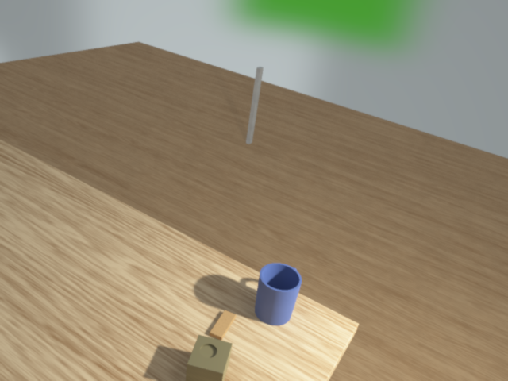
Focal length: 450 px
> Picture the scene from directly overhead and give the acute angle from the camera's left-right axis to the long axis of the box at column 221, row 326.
68°
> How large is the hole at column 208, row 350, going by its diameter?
3.3 cm
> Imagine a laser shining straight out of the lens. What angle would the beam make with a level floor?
30°
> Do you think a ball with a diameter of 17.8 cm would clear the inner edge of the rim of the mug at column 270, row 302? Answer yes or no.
no
